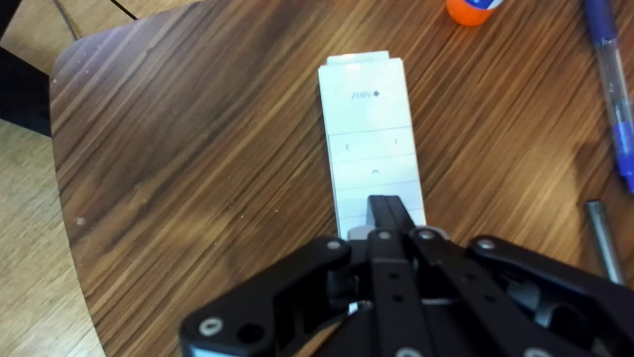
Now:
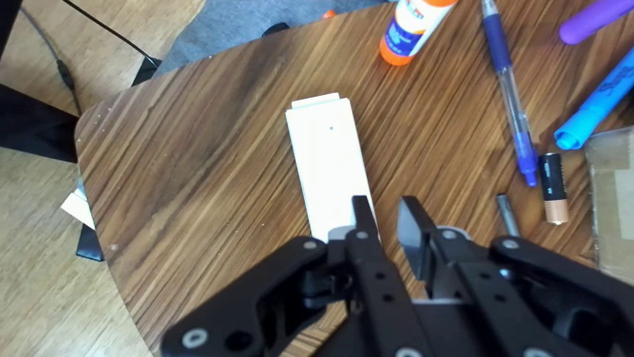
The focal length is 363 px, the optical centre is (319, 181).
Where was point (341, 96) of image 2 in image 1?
[391, 55]
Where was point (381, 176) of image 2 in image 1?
[436, 162]
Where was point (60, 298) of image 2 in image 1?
[48, 291]
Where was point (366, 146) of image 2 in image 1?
[419, 122]
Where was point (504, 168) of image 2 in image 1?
[597, 167]
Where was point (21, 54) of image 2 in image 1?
[42, 38]
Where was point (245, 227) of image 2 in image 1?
[254, 212]
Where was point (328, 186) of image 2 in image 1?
[368, 166]
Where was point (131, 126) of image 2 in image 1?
[122, 69]
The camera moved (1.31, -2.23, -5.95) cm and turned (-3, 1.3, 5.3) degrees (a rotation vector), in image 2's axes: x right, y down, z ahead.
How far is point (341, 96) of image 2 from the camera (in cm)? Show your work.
In image 1: (391, 55)
Lens distortion: small
Corrected for the turn = (391, 55) rotated by (3, -1.3, -5.3) degrees = (371, 28)
Disparity in y = 28 − 96 = -68 px
Pixels from centre = 28 − 181 = -153 px
Depth = (focal length × move down − pixels from centre × move ahead) / disparity = (363 × (-2.23) − (-153) × (-5.95)) / (-68) = (-809.49 − 910.35) / (-68) = -1719.84 / (-68) = 25.3 cm
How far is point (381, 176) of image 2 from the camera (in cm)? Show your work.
In image 1: (436, 162)
Lens distortion: small
Corrected for the turn = (436, 162) rotated by (3, -1.3, -5.3) degrees = (424, 133)
Disparity in x = 424 − 381 = 43 px
Pixels from centre = 424 − 319 = 105 px
Depth = (focal length × move right − pixels from centre × move ahead) / disparity = (363 × 1.31 − 105 × (-5.95)) / 43 = (475.53 − (-624.75)) / 43 = 1100.28 / 43 = 25.6 cm
